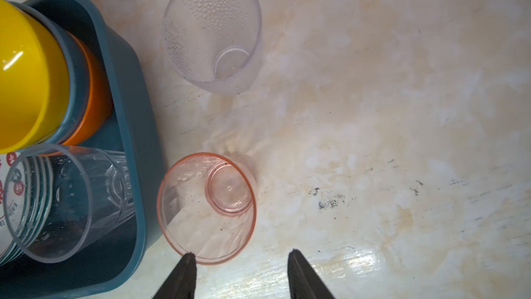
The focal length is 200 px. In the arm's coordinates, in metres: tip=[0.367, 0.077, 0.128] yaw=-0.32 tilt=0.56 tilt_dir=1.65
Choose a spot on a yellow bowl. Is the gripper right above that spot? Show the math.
Yellow bowl: pixel (10, 71)
Spot straight below the gripper: (265, 204)
Gap right in the picture: about -0.225 m
Gap up in the picture: about 0.120 m
Picture right, in the arm's axes = (cos(yaw), sin(yaw)) = (cos(-0.32), sin(-0.32)) = (0.949, -0.315)
Picture up, in the arm's axes = (-sin(yaw), cos(yaw)) = (0.315, 0.949)
Move = gap right * picture right + gap up * picture up = -0.225 * (0.949, -0.315) + 0.120 * (0.315, 0.949) = (-0.176, 0.185) m
Target = tip + move = (0.367, 0.077) + (-0.176, 0.185) = (0.191, 0.262) m
Distance to move = sqrt((-0.176)^2 + 0.185^2) = 0.255 m
Lined up (within 0.02 m)? 0.255 >= 0.02, so no
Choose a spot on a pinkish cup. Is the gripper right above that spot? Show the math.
Pinkish cup: pixel (207, 207)
Spot straight below the gripper: (265, 204)
Gap right in the picture: about -0.064 m
Gap up in the picture: about -0.005 m
Picture right, in the arm's axes = (cos(yaw), sin(yaw)) = (cos(-0.32), sin(-0.32)) = (0.949, -0.315)
Picture up, in the arm's axes = (-sin(yaw), cos(yaw)) = (0.315, 0.949)
Move = gap right * picture right + gap up * picture up = -0.064 * (0.949, -0.315) + (-0.005) * (0.315, 0.949) = (-0.062, 0.015) m
Target = tip + move = (0.367, 0.077) + (-0.062, 0.015) = (0.305, 0.092) m
Distance to move = sqrt((-0.062)^2 + 0.015^2) = 0.064 m
Lined up (within 0.02 m)? 0.064 >= 0.02, so no
